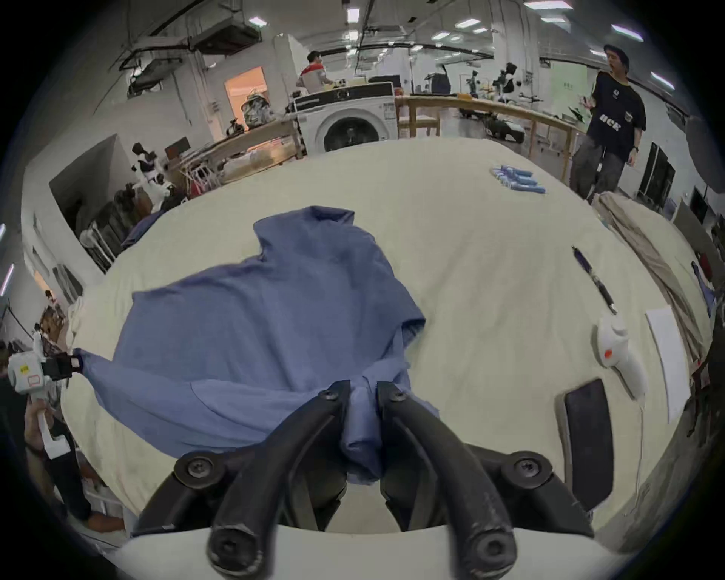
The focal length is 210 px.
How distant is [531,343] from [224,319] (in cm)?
42.4

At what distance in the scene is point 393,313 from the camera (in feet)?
0.757

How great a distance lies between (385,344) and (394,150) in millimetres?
698

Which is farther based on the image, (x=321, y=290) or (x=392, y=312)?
(x=321, y=290)

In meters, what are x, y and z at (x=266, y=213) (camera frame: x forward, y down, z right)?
(0.478, -0.191, -0.239)

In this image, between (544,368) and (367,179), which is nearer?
(544,368)

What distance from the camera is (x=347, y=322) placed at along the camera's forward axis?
256 mm

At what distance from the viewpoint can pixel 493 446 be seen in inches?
5.61

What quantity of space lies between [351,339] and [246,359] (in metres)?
0.143

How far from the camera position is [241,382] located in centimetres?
22.6

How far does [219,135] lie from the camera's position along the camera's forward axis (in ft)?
13.061

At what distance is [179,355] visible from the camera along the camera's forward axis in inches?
10.16

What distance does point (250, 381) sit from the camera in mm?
226

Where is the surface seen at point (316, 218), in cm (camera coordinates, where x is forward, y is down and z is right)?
(35.8, -12.6, -8.0)

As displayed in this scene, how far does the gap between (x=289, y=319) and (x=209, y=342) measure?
0.144 metres

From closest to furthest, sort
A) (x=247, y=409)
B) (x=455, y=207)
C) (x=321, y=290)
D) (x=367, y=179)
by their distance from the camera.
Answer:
(x=247, y=409) < (x=321, y=290) < (x=455, y=207) < (x=367, y=179)

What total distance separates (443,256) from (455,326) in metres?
0.114

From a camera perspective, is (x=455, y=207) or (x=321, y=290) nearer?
(x=321, y=290)

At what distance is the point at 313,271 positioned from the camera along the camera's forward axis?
311mm

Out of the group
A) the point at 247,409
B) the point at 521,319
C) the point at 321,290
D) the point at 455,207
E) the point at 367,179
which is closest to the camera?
the point at 247,409

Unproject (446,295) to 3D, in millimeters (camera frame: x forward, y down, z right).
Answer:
(258, 7, 106)

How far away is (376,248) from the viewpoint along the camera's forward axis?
299mm

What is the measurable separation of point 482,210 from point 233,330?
48.2 cm
